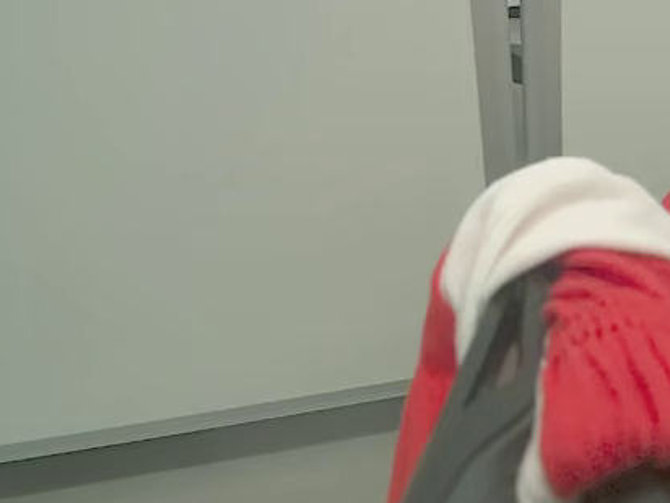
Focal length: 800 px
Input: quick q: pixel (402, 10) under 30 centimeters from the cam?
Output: no
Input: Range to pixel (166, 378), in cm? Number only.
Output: 84.3
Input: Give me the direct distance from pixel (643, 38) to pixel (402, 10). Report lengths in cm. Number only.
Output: 22.0
